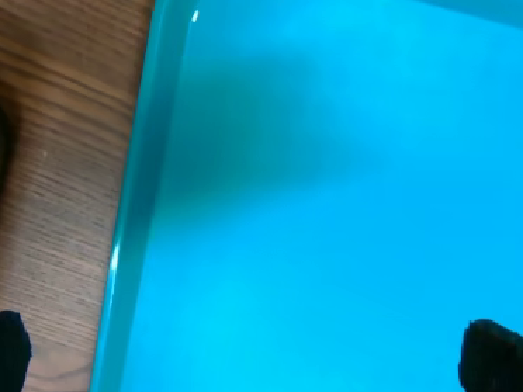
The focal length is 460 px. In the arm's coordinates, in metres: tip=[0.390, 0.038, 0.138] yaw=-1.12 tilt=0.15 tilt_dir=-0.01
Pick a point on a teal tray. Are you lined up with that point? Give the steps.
Teal tray: pixel (408, 169)
Spot straight below the gripper: (226, 153)
Offset right in the image ≈ 0.095 m
Offset up in the image ≈ -0.010 m
Image right, in the arm's axes = (cos(yaw), sin(yaw)) = (cos(-1.12), sin(-1.12)) = (0.436, -0.900)
Image up, in the arm's axes = (-sin(yaw), cos(yaw)) = (0.900, 0.436)
Move = offset right * image right + offset up * image up = 0.095 * (0.436, -0.900) + (-0.010) * (0.900, 0.436) = (0.032, -0.090) m
New position = tip + move = (0.390, 0.038) + (0.032, -0.090) = (0.422, -0.052) m
Length of the move = sqrt(0.032^2 + (-0.090)^2) = 0.096 m
Lined up (within 0.02 m)? 0.096 >= 0.02, so no
